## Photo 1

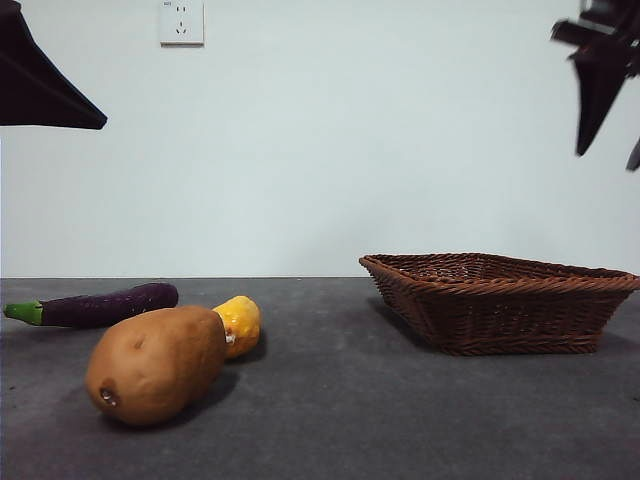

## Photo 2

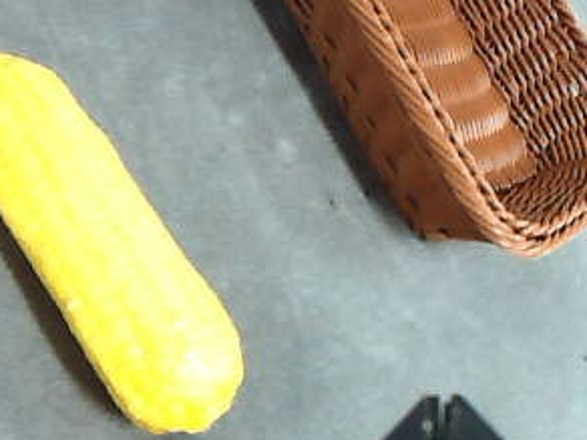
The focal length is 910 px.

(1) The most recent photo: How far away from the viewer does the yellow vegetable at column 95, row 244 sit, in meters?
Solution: 0.281 m
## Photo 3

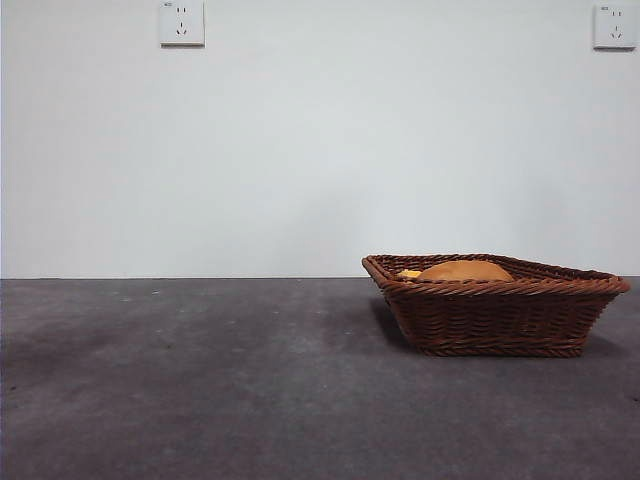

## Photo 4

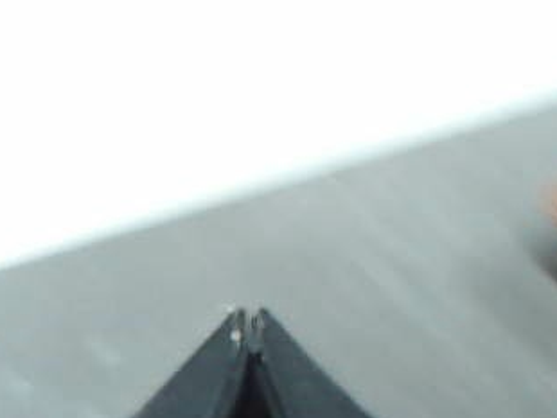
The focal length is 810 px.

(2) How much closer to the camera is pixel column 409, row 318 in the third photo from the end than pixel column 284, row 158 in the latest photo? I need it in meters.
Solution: 0.414 m
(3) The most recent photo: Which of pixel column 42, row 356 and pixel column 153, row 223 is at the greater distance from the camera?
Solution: Pixel column 153, row 223
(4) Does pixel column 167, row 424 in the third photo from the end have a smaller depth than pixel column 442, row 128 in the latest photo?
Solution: Yes
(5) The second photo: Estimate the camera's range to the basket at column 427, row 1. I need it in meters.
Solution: 0.523 m
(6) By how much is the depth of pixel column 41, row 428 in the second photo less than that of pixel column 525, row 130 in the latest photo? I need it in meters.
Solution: 0.513 m
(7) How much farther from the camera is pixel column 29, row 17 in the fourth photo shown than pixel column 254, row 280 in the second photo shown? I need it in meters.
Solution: 0.285 m
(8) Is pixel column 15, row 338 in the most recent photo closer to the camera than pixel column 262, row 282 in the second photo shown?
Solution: No
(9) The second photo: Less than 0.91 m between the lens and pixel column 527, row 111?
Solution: Yes
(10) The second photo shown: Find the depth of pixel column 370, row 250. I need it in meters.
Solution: 0.412 m
